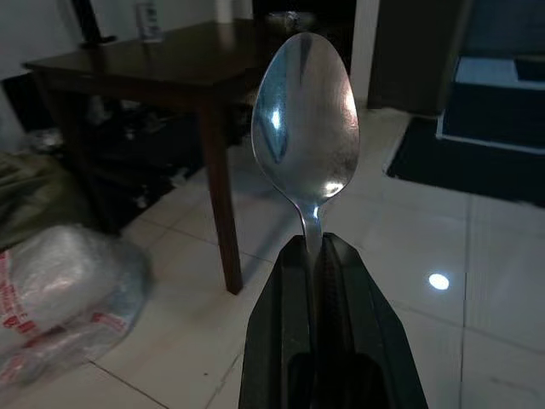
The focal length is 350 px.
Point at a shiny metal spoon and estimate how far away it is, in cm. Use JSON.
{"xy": [305, 128], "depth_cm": 11.8}
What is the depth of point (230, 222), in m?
0.99
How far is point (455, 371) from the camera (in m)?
0.90
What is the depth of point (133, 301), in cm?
108.2
